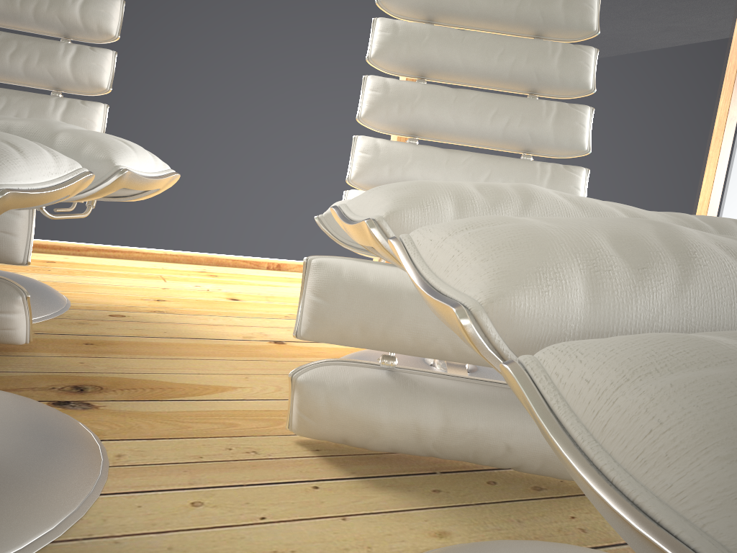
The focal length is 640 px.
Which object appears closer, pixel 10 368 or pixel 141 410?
pixel 141 410

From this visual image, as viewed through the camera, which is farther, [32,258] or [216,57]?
[216,57]

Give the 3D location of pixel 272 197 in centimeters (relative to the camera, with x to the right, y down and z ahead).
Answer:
(-38, -24, 253)

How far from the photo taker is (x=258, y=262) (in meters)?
2.54

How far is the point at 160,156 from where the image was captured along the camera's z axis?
2.35 m

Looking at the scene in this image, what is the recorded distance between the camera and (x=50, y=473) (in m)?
0.74

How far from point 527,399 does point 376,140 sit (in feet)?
4.32

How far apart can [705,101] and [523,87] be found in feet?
7.40

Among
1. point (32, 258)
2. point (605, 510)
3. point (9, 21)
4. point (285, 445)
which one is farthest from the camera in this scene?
point (32, 258)

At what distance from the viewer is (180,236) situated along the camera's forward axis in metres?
2.42

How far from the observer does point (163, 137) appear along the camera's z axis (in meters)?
2.34

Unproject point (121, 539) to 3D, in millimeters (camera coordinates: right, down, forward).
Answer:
(-269, 307, 694)

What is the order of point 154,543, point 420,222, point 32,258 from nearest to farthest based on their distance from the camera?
point 420,222 → point 154,543 → point 32,258

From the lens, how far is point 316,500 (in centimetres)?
84

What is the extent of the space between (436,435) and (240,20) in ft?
6.32

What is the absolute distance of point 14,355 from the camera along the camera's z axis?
3.95 ft

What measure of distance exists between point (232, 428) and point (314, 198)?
1666 millimetres

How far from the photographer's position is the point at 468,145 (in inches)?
61.7

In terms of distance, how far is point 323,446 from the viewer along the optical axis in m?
1.00

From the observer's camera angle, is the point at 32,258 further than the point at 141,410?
Yes

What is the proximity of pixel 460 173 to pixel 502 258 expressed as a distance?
1182 mm

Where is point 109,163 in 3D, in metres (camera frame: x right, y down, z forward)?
(-0.28, -0.10, 0.68)

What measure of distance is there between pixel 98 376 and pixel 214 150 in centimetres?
141
